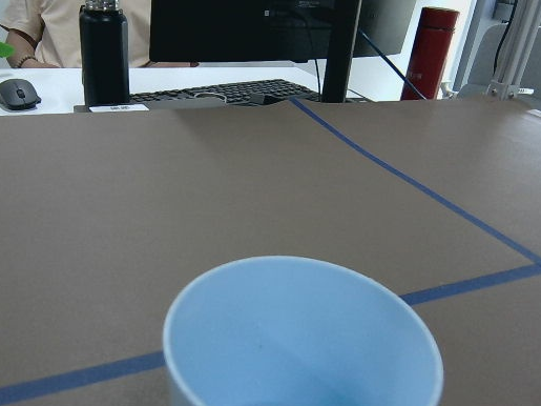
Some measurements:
Operator: Which is the more faraway one, pixel (361,386) or pixel (503,184)?
Robot: Pixel (503,184).
Operator: Estimate the distance between the camera and pixel (347,311).
Robot: Approx. 0.171 m.
Operator: Need depth of pixel (64,102) from the camera.
Robot: Approx. 0.914 m.
